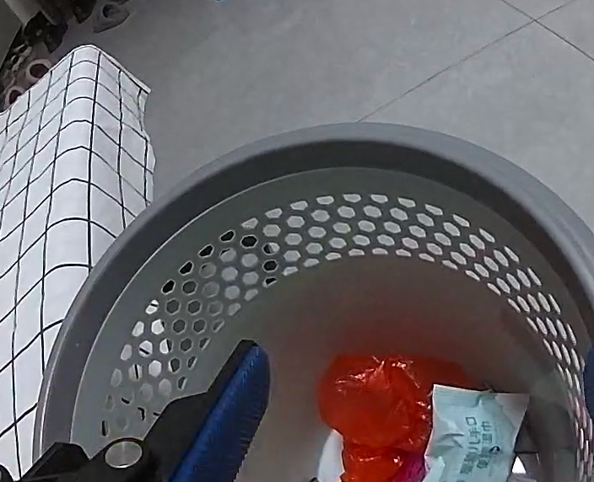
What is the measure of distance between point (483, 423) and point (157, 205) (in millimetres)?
227

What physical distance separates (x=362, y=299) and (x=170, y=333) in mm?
118

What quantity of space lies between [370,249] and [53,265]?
218 mm

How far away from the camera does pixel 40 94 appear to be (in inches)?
22.34

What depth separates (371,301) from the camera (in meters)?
0.314

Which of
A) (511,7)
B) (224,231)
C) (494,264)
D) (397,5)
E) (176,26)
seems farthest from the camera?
(176,26)

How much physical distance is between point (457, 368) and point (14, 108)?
0.611 m

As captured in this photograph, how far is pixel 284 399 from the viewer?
1.225ft

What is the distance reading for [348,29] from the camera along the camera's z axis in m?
1.131

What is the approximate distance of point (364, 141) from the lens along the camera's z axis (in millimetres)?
220

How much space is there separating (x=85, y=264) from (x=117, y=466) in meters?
0.286

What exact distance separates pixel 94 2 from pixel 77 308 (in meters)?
2.765

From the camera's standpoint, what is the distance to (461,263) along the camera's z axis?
25.4 cm

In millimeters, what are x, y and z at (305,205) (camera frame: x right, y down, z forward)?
(4, -18, 267)

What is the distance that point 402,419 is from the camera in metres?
0.316

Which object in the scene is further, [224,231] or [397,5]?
[397,5]

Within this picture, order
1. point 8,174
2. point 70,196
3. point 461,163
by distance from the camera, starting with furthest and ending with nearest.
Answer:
point 8,174, point 70,196, point 461,163

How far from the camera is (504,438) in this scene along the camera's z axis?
0.951ft

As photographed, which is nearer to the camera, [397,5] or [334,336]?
[334,336]

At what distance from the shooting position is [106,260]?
0.837ft

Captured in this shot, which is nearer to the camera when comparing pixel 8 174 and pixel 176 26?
pixel 8 174

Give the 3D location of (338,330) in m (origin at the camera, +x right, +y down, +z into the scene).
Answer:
(0.027, 0.059, 0.339)

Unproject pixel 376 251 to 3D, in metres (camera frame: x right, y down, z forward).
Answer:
(0.045, 0.006, 0.289)
